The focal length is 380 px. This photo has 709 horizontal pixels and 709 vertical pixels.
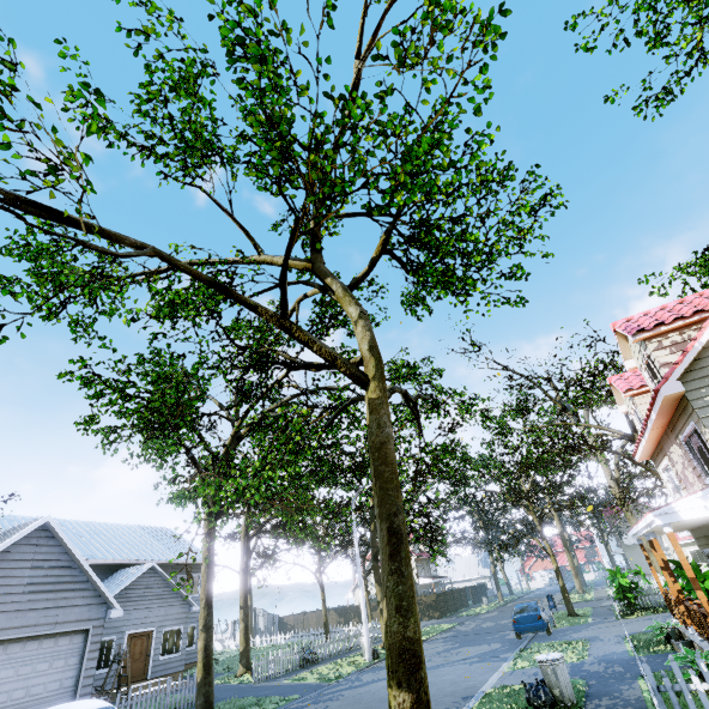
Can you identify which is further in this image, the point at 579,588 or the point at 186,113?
the point at 579,588

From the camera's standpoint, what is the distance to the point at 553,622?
20508 mm

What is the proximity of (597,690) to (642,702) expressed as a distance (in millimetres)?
1469

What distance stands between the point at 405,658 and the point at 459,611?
47487 mm

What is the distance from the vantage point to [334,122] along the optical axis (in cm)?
673

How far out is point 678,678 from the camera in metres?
5.98

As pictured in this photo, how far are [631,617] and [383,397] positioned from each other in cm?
2232

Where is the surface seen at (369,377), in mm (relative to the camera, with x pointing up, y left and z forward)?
(-440, -290, 7194)

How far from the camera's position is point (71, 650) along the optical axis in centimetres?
1371

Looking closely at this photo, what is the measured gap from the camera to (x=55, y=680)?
13060 mm

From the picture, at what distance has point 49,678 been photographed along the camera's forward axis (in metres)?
13.0

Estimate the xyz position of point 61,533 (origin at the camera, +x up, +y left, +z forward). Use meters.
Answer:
(-6.68, 10.90, 14.44)

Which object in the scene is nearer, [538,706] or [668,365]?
[538,706]

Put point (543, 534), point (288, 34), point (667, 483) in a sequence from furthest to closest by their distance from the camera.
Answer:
point (543, 534)
point (667, 483)
point (288, 34)

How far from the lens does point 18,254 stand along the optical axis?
12.3 meters

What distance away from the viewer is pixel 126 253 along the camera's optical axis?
6335 mm

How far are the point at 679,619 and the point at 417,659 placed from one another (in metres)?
14.0

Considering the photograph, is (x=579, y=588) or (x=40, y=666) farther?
(x=579, y=588)

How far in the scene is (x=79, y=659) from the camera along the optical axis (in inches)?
544

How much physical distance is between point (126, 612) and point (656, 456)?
86.4ft

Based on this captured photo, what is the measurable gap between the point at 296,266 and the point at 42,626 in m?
15.2

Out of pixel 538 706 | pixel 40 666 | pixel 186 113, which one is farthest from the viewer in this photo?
pixel 40 666

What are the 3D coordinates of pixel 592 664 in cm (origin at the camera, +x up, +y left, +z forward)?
(-974, -749, 1166)
